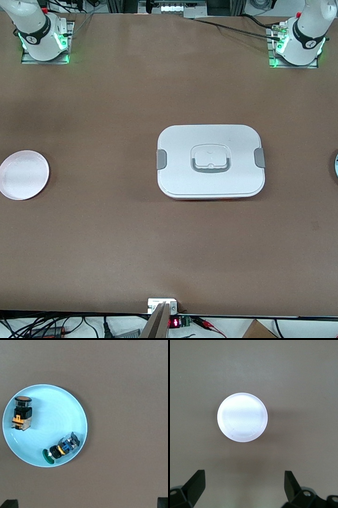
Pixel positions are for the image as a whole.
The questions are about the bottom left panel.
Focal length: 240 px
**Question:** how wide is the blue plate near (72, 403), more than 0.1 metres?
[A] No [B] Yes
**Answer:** [B] Yes

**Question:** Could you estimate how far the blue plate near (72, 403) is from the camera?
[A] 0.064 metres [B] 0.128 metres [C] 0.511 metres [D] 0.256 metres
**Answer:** [C] 0.511 metres

